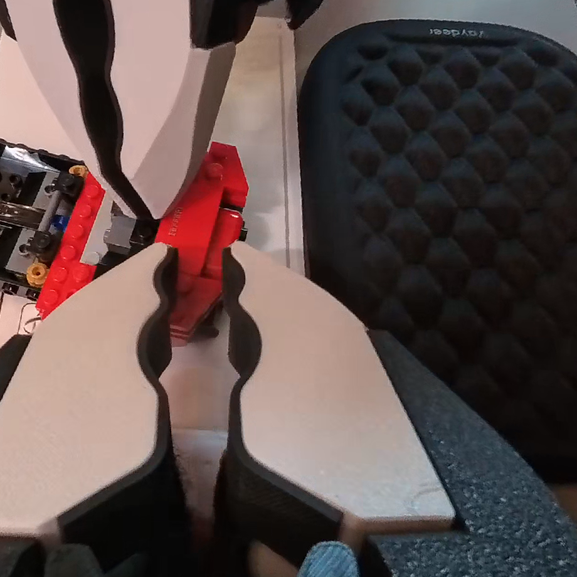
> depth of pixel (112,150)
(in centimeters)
Roughly 12.9 cm
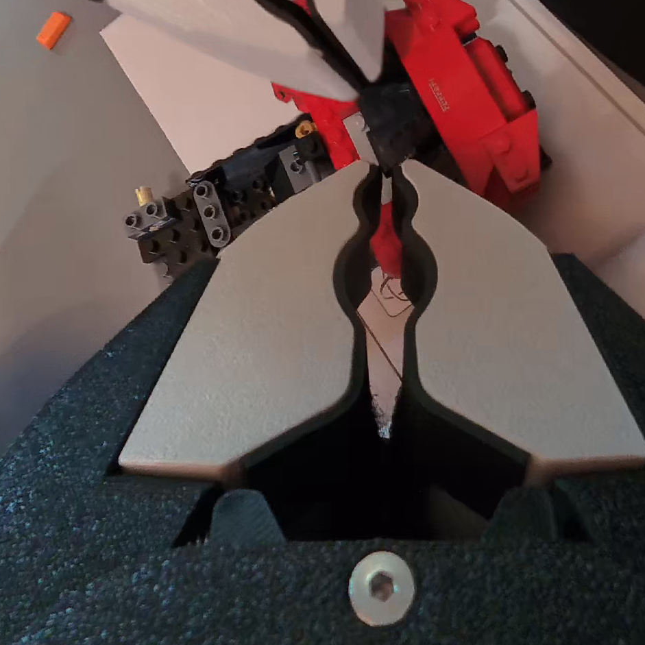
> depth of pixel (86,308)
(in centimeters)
Roughly 21.3 cm
